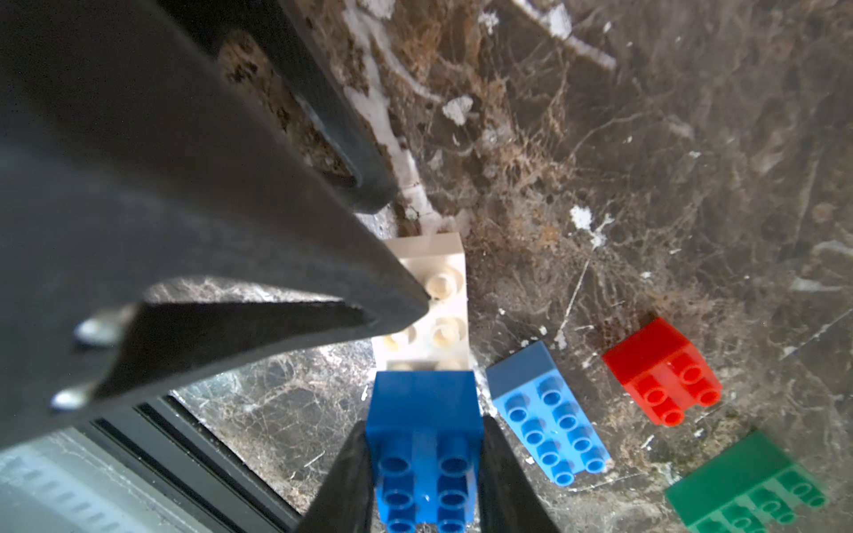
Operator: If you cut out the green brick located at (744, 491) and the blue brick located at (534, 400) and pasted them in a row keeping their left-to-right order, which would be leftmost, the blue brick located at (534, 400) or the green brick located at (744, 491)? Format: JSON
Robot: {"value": "the blue brick"}
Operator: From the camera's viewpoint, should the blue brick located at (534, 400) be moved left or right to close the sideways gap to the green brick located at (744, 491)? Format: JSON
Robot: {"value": "right"}
